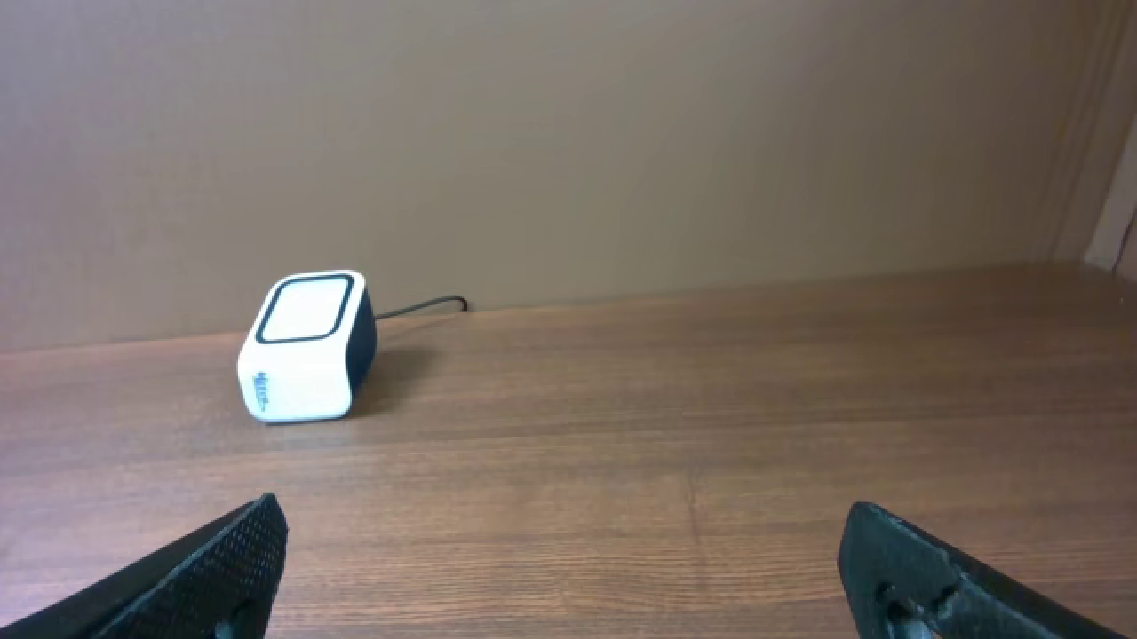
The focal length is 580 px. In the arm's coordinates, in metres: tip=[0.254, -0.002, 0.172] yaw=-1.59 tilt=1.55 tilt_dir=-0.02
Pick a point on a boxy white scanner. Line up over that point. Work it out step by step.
Boxy white scanner: pixel (306, 347)
Going straight down, the gripper lands: below the picture
Error right in the picture: about -0.219 m
Error up in the picture: about 0.331 m
Picture right, in the arm's axes = (cos(yaw), sin(yaw)) = (cos(-1.59), sin(-1.59)) = (-0.019, -1.000)
Picture up, in the arm's axes = (-sin(yaw), cos(yaw)) = (1.000, -0.019)
Move = error right * picture right + error up * picture up = -0.219 * (-0.019, -1.000) + 0.331 * (1.000, -0.019) = (0.335, 0.213) m
Target = tip + move = (0.254, -0.002) + (0.335, 0.213) = (0.589, 0.211) m
Length of the move = sqrt(0.335^2 + 0.213^2) = 0.397 m
Lined up to begin with (within 0.02 m)? 0.397 >= 0.02, so no
